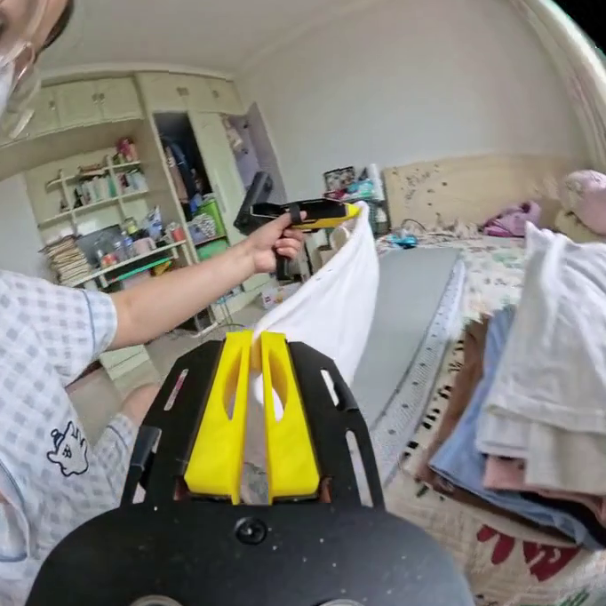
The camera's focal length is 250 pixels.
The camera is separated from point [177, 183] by 2.31 meters.
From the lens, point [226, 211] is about 2.77 meters away.
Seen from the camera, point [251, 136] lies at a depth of 2.98 meters.
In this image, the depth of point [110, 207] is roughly 2.17 meters.
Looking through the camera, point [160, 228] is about 2.47 meters away.
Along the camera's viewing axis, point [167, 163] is 2.20 meters out.
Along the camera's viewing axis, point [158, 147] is 2.08 meters out.
